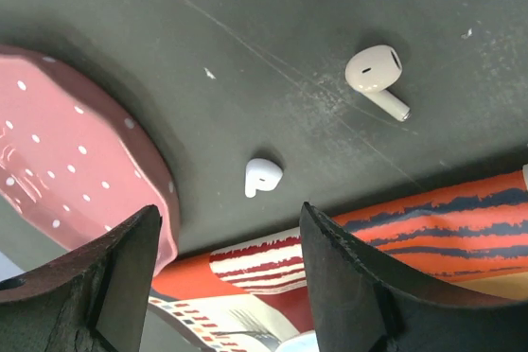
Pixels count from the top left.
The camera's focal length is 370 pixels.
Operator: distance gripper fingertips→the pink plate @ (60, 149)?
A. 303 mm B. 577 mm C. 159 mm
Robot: C
